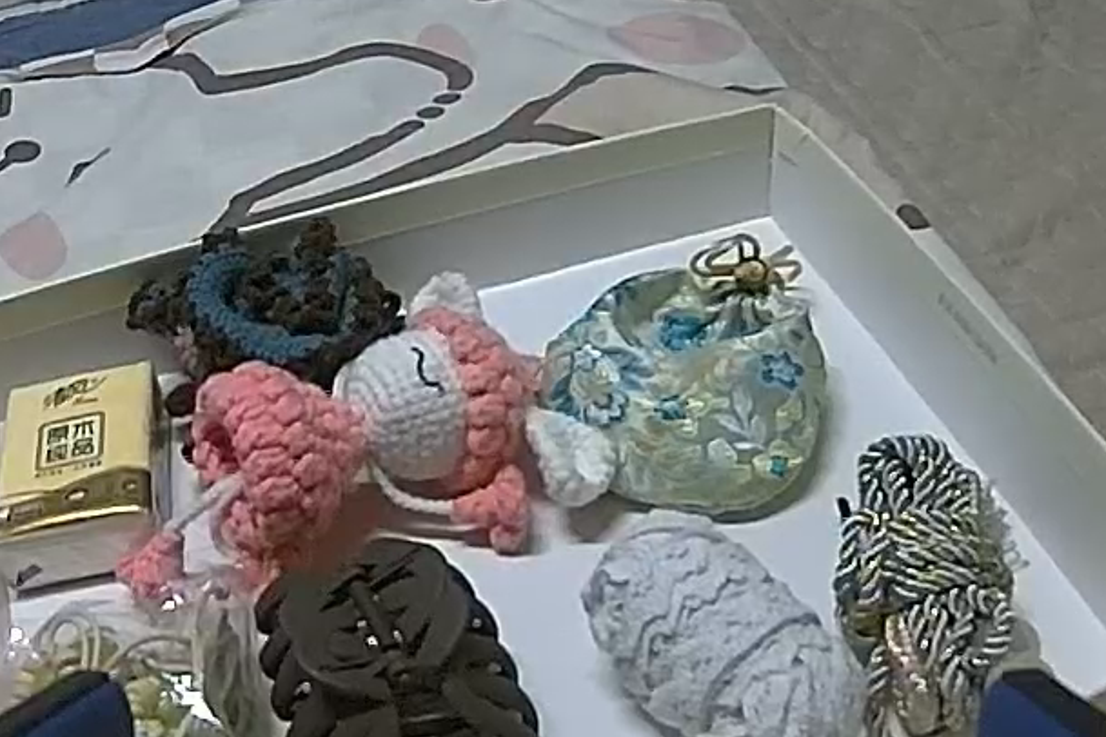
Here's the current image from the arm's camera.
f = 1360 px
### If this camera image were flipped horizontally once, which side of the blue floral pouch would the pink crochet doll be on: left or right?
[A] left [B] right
[B] right

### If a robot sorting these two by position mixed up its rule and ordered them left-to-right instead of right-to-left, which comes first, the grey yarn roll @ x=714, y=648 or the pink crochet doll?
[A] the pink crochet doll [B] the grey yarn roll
[A] the pink crochet doll

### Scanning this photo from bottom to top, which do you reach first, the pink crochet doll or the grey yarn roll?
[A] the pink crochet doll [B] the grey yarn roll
[B] the grey yarn roll

